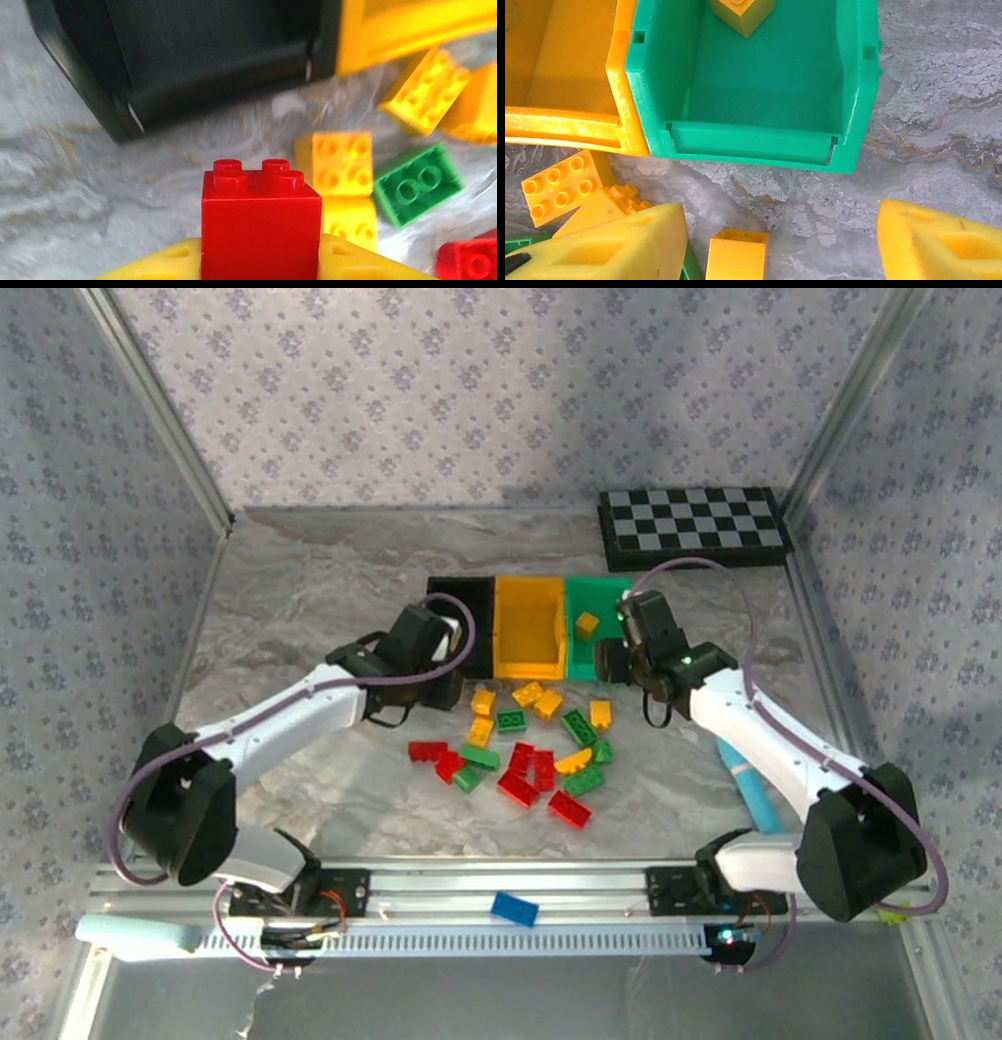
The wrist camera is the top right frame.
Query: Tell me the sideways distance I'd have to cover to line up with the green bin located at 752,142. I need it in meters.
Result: left by 0.016
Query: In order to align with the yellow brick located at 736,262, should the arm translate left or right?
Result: left
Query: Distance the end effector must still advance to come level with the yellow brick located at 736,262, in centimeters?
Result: 5.6
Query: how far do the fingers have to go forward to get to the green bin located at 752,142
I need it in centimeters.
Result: 9.0
